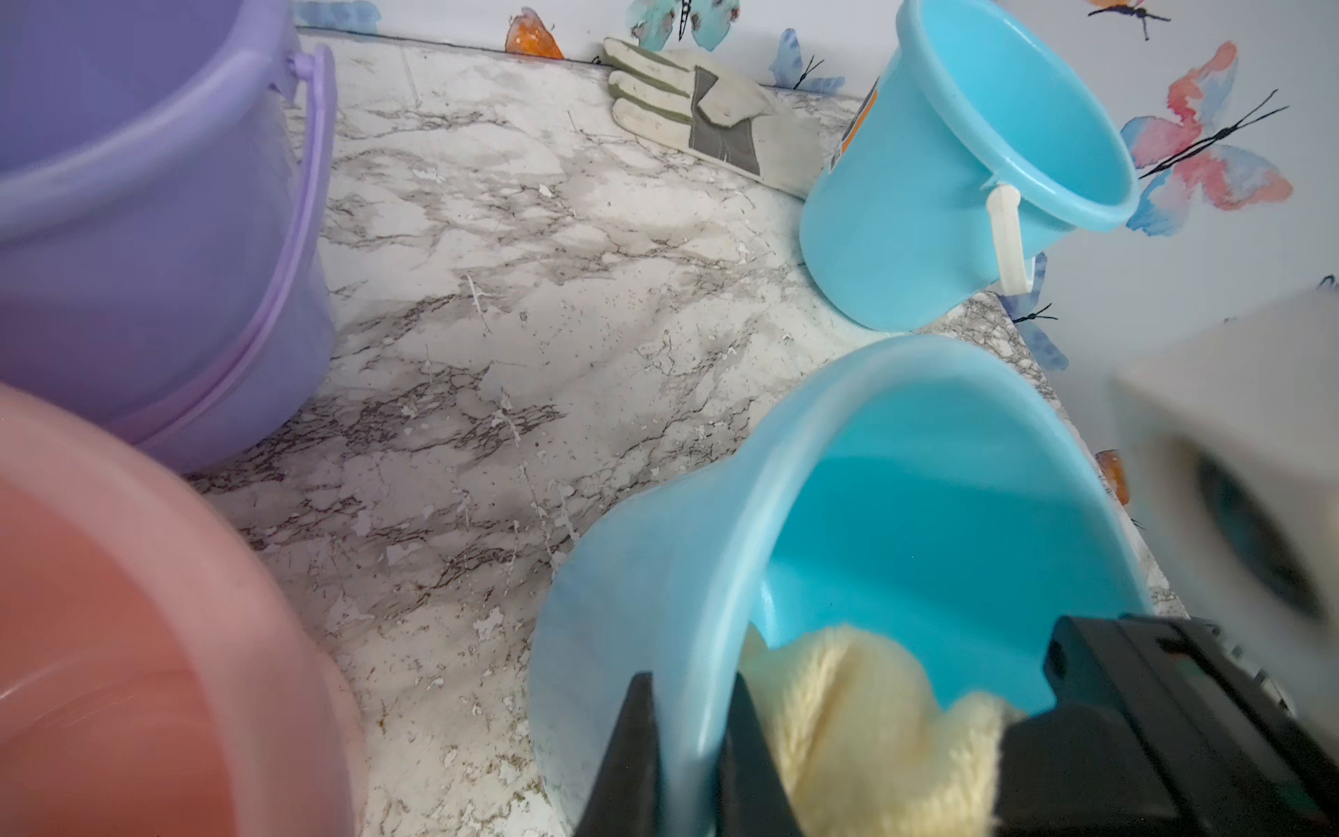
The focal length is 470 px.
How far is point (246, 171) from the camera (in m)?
0.146
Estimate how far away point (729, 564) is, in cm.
7.3
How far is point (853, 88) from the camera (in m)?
0.657
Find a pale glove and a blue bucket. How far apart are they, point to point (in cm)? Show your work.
Pale glove: at (685, 102), depth ≈ 47.9 cm
Blue bucket: at (923, 172), depth ≈ 32.3 cm
Offset across the image ≈ 21.6 cm
Depth offset = 47.9 − 32.3 = 15.6 cm
Total distance = √(offset across the image² + depth offset²) = √(21.6² + 15.6²) = 26.6 cm
